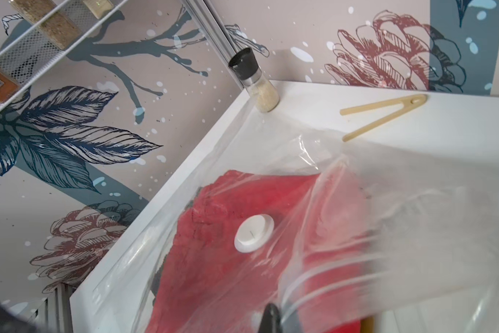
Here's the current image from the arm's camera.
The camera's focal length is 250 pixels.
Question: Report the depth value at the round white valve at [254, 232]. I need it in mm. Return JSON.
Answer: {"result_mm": 321}

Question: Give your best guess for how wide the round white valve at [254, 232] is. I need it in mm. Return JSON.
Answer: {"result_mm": 40}

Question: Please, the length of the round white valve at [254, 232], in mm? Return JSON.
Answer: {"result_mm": 58}

